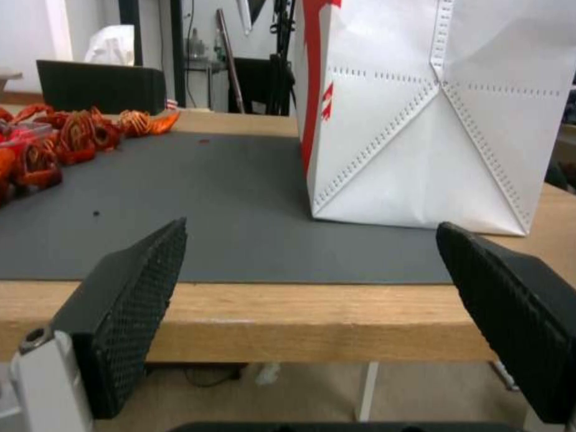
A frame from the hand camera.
Guess how far point <123, 394> is from the lens. Answer in centimetres. -> Relative to the camera, point <123, 394> sits at a depth of 7.5 centimeters.
How far from the camera would you say the bag @ <433, 114> is in centimetres? -> The bag @ <433, 114> appears at a camera distance of 24.1 centimeters.
Need depth of point <484, 283> from the camera. Answer in centimetres. -> The distance from the camera to point <484, 283> is 9.5 centimeters.
Can you measure the bag @ <433, 114> to point <344, 231> in centimetres? -> The bag @ <433, 114> and point <344, 231> sit about 10.0 centimeters from each other.
What's the distance from my viewpoint to point <448, 120> in centimetres? -> From the lens, point <448, 120> is about 24.2 centimeters away.
10 centimeters: is point <516, 40> farther than that from the camera? -> Yes
Let me know the depth of point <447, 126>. Answer in centimetres. -> Relative to the camera, point <447, 126> sits at a depth of 24.4 centimeters.
